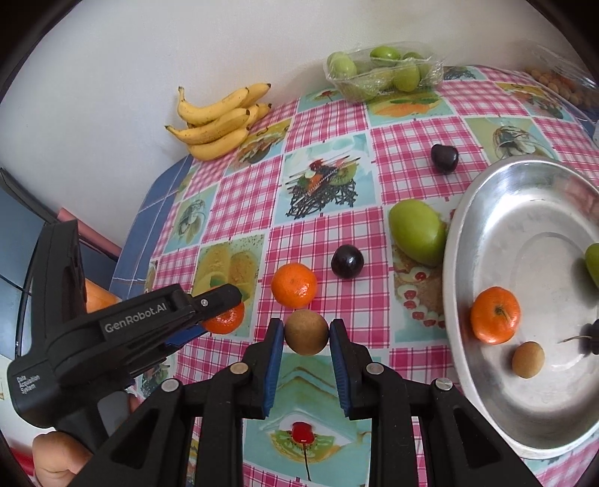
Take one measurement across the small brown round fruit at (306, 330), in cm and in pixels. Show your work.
Physical span ≈ 2.5 cm
Opposite edges: (306, 309), (306, 355)
Apparent span = 355 - 309 = 46 px
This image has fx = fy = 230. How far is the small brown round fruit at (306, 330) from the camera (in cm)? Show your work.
Distance from the camera = focal length * physical span / apparent span = 230 * 2.5 / 46 = 12.5 cm
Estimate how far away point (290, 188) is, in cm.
26.6
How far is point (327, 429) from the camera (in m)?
0.141
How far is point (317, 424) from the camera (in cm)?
14.6
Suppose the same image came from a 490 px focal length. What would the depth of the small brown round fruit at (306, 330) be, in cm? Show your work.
Distance from the camera = focal length * physical span / apparent span = 490 * 2.5 / 46 = 26.6 cm
